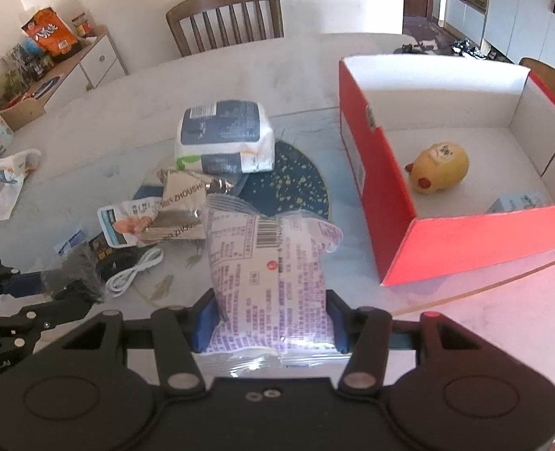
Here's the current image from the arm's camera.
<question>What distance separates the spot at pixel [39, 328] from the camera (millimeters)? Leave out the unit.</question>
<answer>130</answer>
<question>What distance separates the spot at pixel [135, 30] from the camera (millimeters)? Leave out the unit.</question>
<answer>975</answer>
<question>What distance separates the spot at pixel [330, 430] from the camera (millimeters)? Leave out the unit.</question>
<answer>44</answer>
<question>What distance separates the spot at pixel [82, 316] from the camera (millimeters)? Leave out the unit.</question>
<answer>164</answer>
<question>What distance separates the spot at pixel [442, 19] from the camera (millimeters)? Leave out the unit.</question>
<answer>2069</answer>
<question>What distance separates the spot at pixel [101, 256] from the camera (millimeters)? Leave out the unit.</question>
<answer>271</answer>
